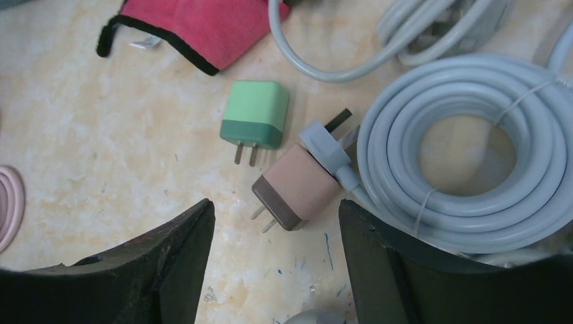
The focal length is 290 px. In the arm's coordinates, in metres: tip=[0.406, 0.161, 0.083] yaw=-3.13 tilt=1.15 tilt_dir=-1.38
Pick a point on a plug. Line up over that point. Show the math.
Plug: at (257, 104)
Going straight down, the gripper lands at: (299, 209)
Gap right in the picture ≈ -0.029 m
Gap up in the picture ≈ 0.074 m
Picture right, in the arm's axes = (cos(yaw), sin(yaw)) = (cos(-3.13), sin(-3.13)) = (-1.000, -0.012)
Picture up, in the arm's axes = (-sin(yaw), cos(yaw)) = (0.012, -1.000)
Move = gap right × picture right + gap up × picture up = -0.029 × (-1.000, -0.012) + 0.074 × (0.012, -1.000) = (0.030, -0.074) m
Target = tip + move = (0.406, 0.161) + (0.030, -0.074) = (0.436, 0.087) m
Length of the move = √(0.030² + (-0.074)²) = 0.080 m
Already lined up (within 0.02 m)? 0.080 ≥ 0.02, so no
